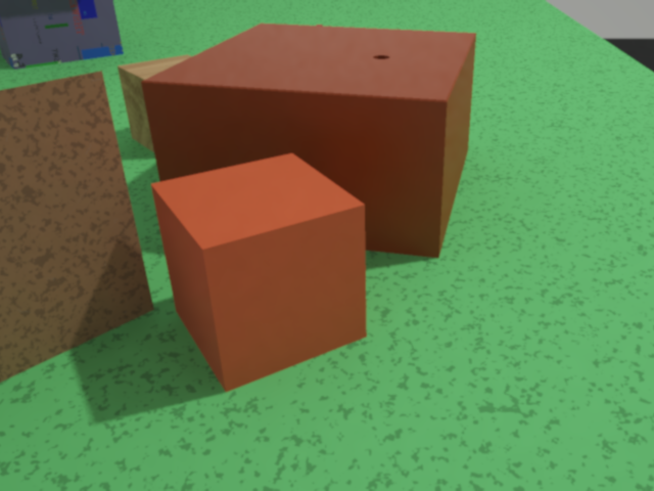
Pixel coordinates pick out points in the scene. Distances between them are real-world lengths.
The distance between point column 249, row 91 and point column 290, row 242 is 2.9 inches.
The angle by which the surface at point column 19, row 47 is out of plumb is 0°.
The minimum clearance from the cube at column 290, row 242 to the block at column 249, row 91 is 0.7 inches.
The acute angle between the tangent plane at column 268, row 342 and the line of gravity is 0°.
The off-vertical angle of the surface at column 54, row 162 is 0°.
